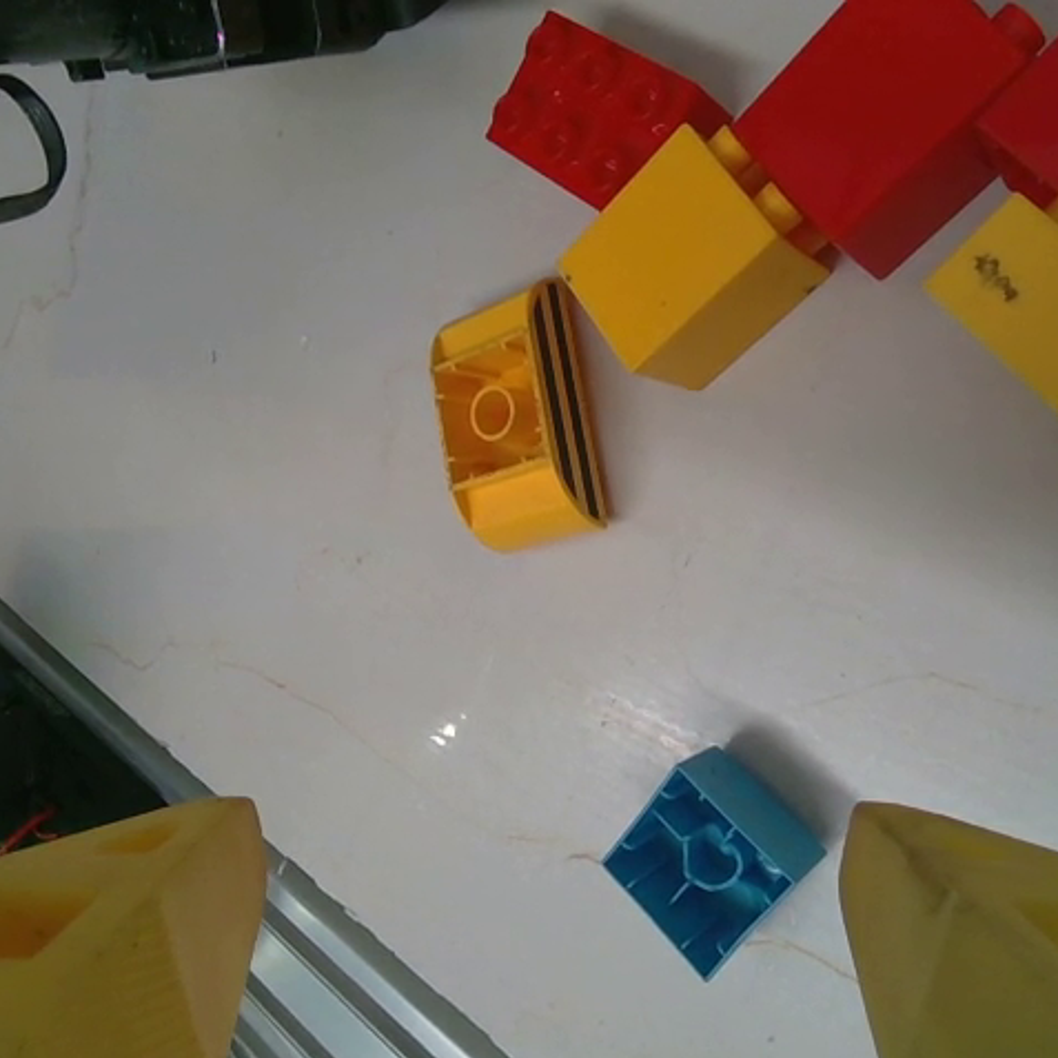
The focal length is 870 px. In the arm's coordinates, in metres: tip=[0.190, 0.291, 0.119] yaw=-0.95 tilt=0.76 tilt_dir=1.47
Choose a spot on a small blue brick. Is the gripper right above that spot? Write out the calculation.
Small blue brick: at (713, 859)
Where the gripper would land: (848, 698)
Offset right in the picture ≈ -0.025 m
Offset up in the picture ≈ -0.036 m
Picture right, in the arm's axes = (cos(yaw), sin(yaw)) = (cos(-0.95), sin(-0.95)) = (0.582, -0.813)
Picture up, in the arm's axes = (-sin(yaw), cos(yaw)) = (0.813, 0.582)
Move = offset right · picture right + offset up · picture up = -0.025 · (0.582, -0.813) + (-0.036) · (0.813, 0.582) = (-0.044, -0.001) m
Goal = tip + move = (0.190, 0.291) + (-0.044, -0.001) = (0.146, 0.290) m
Distance to move = √((-0.044)² + (-0.001)²) = 0.044 m
Lined up (within 0.02 m)? 0.044 ≥ 0.02, so no
